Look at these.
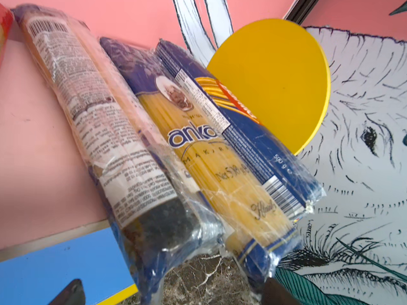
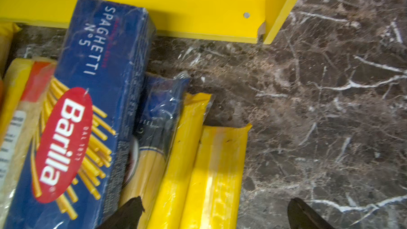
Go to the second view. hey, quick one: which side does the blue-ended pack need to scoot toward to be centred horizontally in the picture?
right
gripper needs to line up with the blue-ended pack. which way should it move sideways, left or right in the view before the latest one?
right
